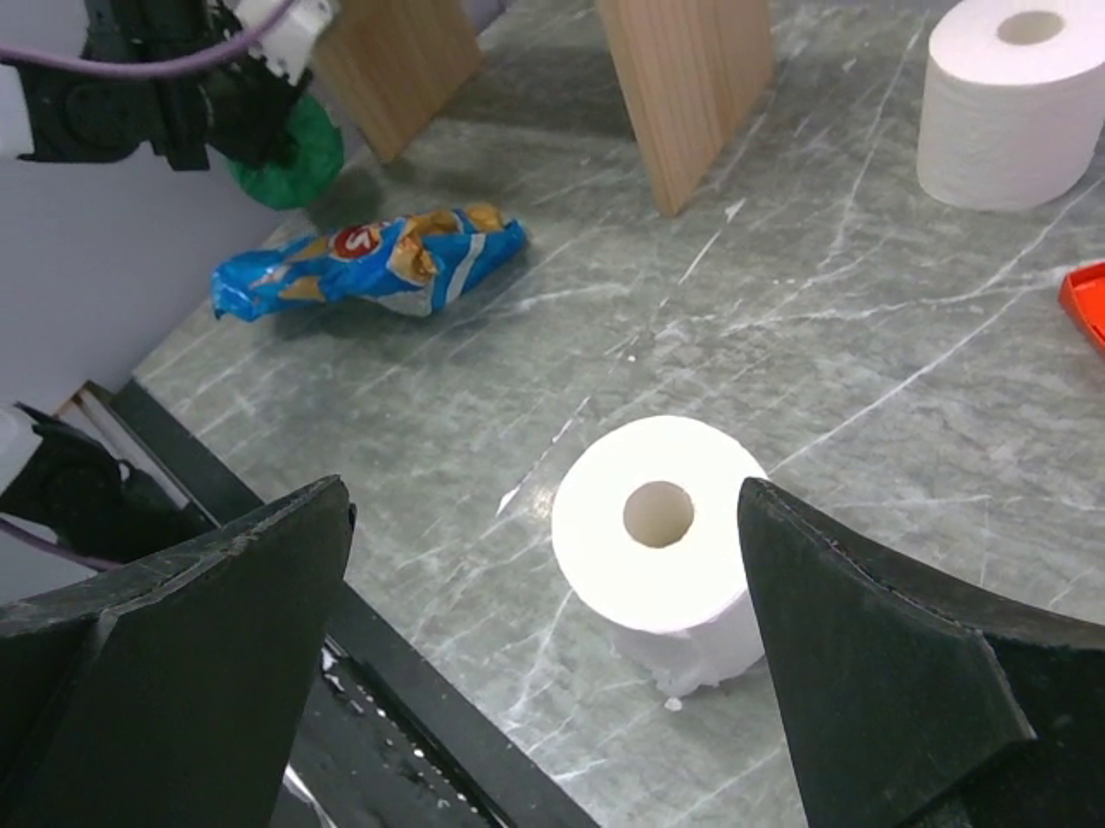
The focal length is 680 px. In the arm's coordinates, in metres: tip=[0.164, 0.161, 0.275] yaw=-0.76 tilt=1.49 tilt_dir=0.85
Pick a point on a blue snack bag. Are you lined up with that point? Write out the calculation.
Blue snack bag: pixel (372, 259)
Going straight down, the gripper lands at: (739, 718)
Offset right in the picture ≈ -0.225 m
Offset up in the picture ≈ 0.328 m
Picture right, in the arm's axes = (cos(yaw), sin(yaw)) = (cos(-0.76), sin(-0.76)) = (0.725, -0.689)
Picture up, in the arm's axes = (-sin(yaw), cos(yaw)) = (0.689, 0.725)
Move = offset right · picture right + offset up · picture up = -0.225 · (0.725, -0.689) + 0.328 · (0.689, 0.725) = (0.063, 0.393) m
Target = tip + move = (0.164, 0.161) + (0.063, 0.393) = (0.227, 0.554) m
Distance to move = √(0.063² + 0.393²) = 0.398 m
Lined up (within 0.02 m)? 0.398 ≥ 0.02, so no
